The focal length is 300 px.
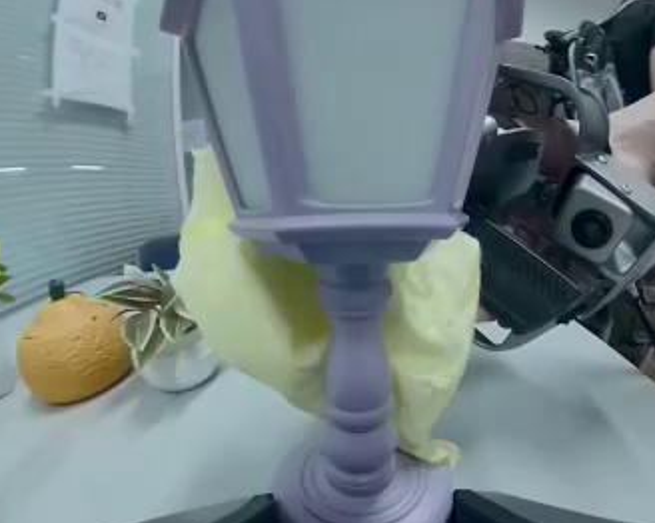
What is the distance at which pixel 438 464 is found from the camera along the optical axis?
9.0cm

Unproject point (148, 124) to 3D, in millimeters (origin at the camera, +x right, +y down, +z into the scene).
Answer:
(-651, -526, 1054)

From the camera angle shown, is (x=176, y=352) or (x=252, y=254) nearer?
(x=252, y=254)

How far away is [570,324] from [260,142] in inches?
13.79

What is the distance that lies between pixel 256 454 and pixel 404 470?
0.269 feet

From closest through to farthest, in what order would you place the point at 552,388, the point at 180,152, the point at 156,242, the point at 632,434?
the point at 632,434 → the point at 552,388 → the point at 156,242 → the point at 180,152

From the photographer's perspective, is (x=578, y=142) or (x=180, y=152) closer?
(x=578, y=142)

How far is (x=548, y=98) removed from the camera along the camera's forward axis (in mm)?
122

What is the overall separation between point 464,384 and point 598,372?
0.12m

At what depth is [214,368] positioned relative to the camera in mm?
207

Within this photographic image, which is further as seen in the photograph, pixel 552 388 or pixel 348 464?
pixel 552 388

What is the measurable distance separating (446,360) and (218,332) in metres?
0.07

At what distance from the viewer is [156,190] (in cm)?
109.5

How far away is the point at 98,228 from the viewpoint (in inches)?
32.58

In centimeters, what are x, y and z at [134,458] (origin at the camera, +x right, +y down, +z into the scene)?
(-11.0, 9.8, 12.8)

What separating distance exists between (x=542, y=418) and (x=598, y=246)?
0.337 ft

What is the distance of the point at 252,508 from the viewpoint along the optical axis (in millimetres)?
67

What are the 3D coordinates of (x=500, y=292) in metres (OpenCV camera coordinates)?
(0.073, 0.010, 0.115)

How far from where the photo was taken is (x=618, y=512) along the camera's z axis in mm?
61

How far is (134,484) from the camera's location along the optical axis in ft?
0.36

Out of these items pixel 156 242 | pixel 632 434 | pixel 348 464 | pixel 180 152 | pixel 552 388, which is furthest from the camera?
pixel 180 152

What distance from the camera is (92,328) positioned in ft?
0.64

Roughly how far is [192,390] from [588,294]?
24.6cm
